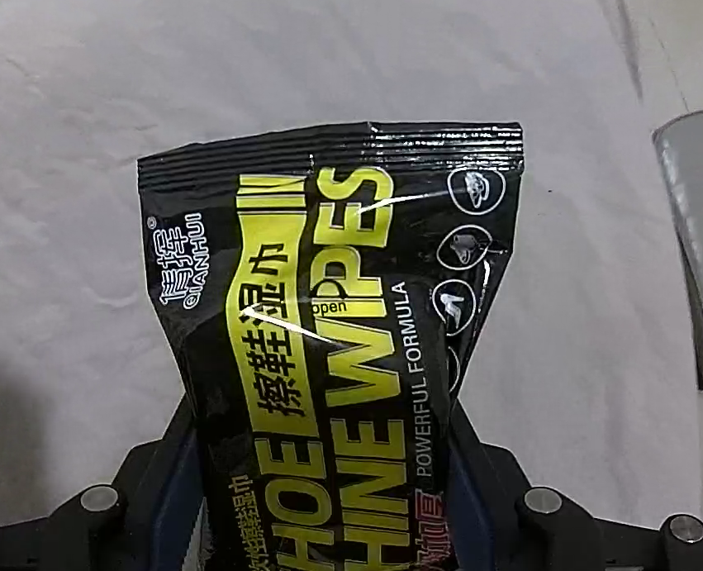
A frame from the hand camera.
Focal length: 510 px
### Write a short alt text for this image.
Shoe shine wipes packet between gripper fingers

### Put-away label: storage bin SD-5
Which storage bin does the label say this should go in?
Bin SD-5

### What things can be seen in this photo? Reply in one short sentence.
A black packet of shoe wipes with yellow lettering, two dark gripper fingers, a pale surface and part of a grey object at the right edge.

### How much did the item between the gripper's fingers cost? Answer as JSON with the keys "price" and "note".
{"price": null, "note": "The photo doesn't show what it cost, so I can't tell."}

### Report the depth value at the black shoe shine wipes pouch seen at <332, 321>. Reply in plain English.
I'd estimate 0.091 m.

